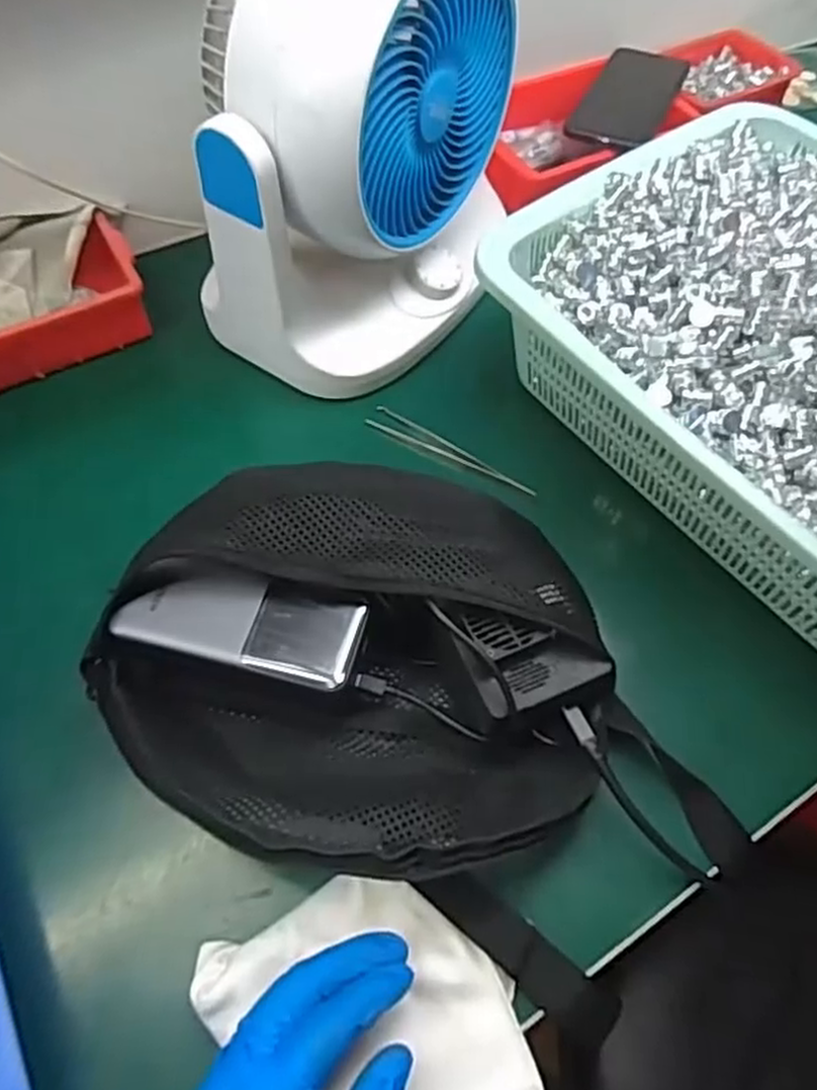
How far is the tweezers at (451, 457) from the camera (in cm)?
51.6
